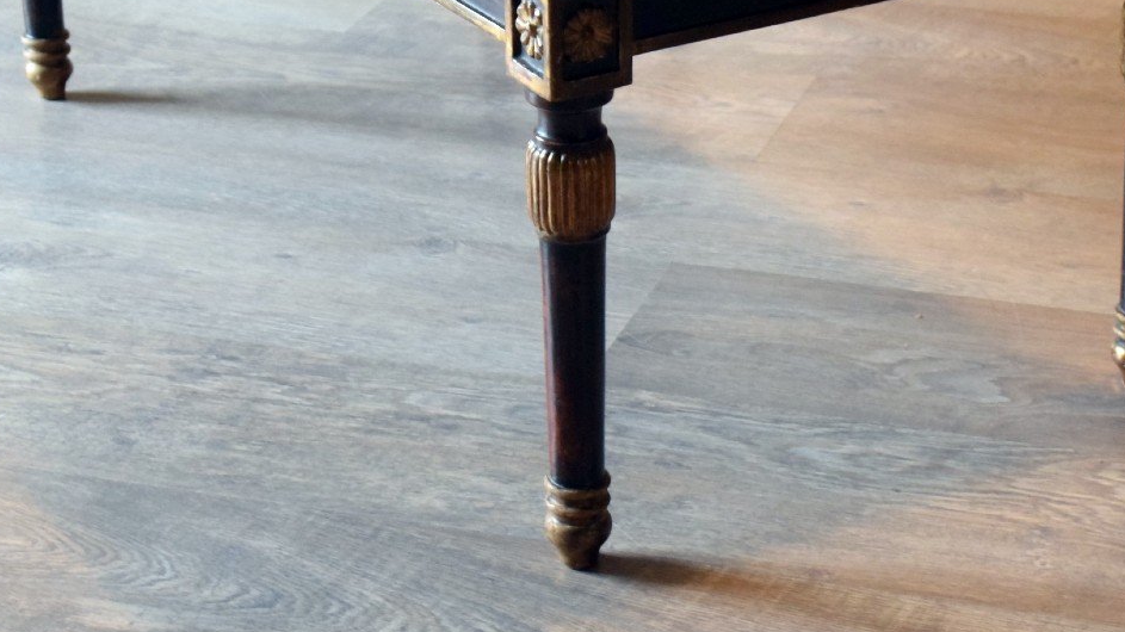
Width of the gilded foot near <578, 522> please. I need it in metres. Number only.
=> 0.05
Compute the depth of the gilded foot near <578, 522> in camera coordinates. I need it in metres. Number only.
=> 2.47
